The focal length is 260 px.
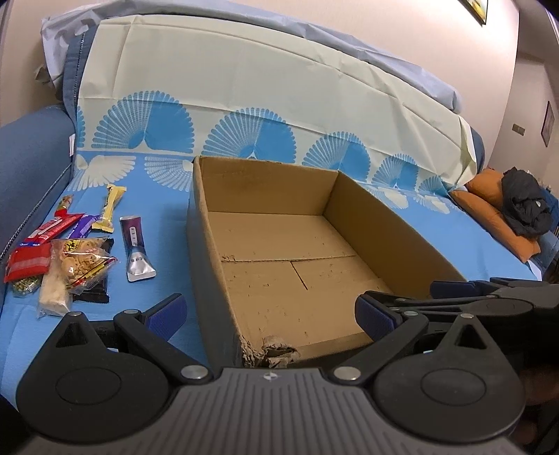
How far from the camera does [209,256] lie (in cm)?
19.8

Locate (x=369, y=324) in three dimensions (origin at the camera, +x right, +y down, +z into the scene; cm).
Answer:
(4.7, 4.4, 11.4)

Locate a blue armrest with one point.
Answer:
[28, 154]

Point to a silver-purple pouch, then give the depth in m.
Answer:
(135, 250), 0.341 m

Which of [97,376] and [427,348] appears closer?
[97,376]

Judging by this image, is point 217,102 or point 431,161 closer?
point 217,102

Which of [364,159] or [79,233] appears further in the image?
[364,159]

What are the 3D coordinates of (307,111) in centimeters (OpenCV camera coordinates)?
(10.3, -35.8, 70.4)

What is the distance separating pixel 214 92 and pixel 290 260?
0.484 meters

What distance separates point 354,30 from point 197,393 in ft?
3.608

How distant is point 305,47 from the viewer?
623 millimetres

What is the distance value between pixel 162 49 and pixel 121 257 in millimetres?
527

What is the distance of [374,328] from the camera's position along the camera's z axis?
4.24 inches

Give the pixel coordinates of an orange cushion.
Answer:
[496, 217]

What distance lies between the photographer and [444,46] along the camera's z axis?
2.778ft

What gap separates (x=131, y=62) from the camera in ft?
1.556

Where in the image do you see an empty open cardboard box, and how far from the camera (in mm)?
[395, 224], 368 mm

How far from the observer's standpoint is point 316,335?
0.925 ft

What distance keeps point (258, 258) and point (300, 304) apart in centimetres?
9.6

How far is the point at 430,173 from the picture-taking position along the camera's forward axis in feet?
3.212

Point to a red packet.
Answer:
(28, 263)

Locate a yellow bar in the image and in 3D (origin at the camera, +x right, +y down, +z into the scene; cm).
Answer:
(109, 207), at (-27.8, -4.3, 37.9)

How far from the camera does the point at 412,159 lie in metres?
0.914
